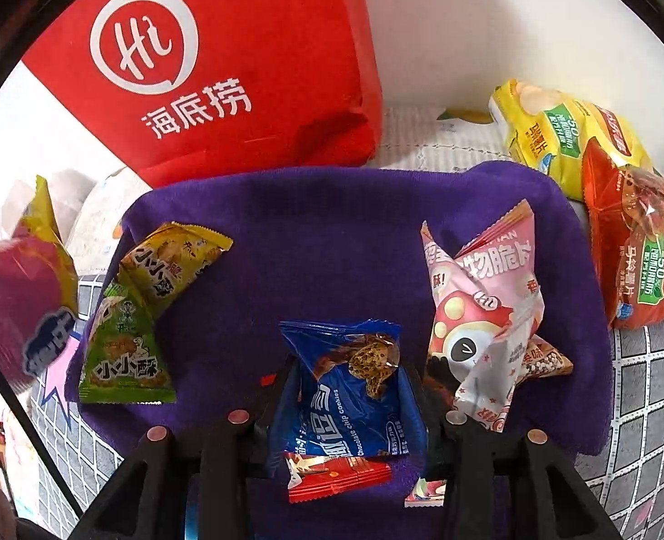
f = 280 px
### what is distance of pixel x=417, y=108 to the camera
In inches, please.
Around 9.0 in.

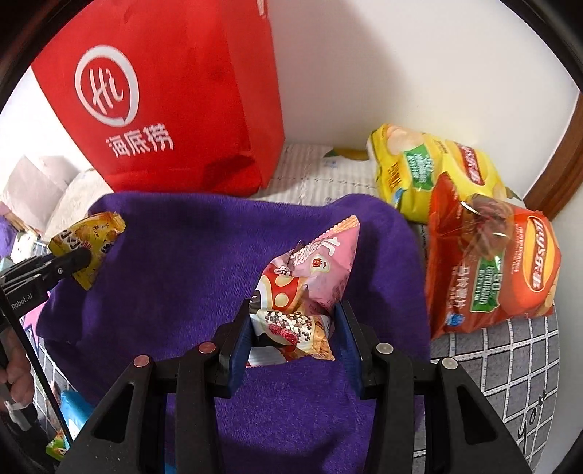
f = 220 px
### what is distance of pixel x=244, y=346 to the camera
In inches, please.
Around 3.4 in.

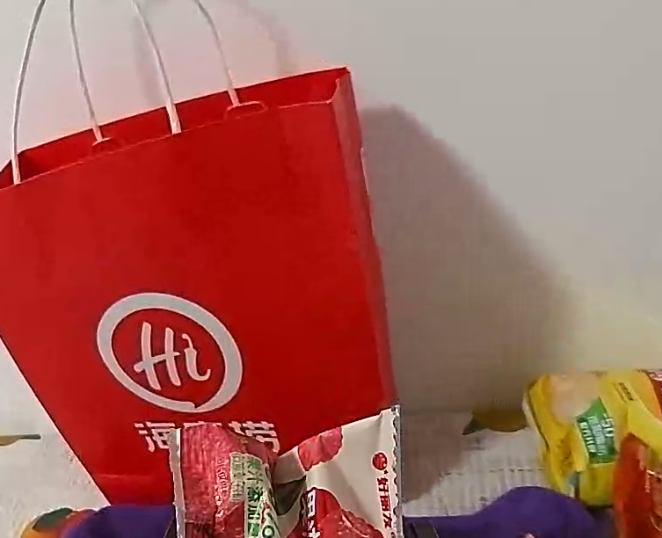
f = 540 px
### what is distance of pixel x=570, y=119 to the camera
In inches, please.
Around 13.1 in.

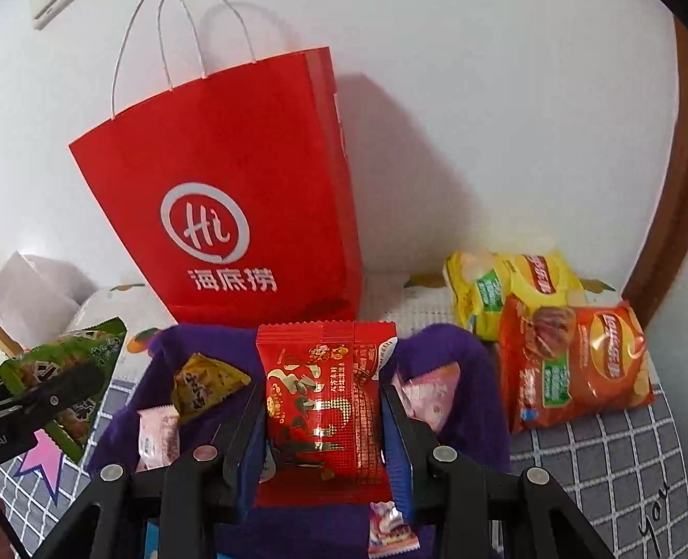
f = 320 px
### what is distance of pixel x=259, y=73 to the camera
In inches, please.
Around 6.4 in.

